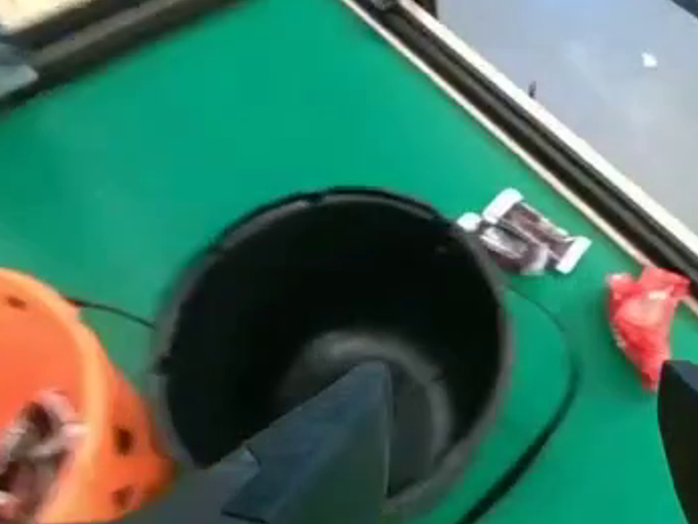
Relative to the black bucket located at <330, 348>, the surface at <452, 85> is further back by 0.138 meters.
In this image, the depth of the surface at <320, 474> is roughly 0.071 meters.
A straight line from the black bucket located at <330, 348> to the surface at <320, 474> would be 0.377 meters long.
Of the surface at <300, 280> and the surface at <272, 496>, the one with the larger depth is the surface at <300, 280>.
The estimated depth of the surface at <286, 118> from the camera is 0.589 meters.
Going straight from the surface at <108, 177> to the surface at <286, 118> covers 0.150 meters.
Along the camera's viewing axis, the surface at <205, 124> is 0.597 meters out.
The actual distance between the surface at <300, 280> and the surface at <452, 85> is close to 0.271 meters.
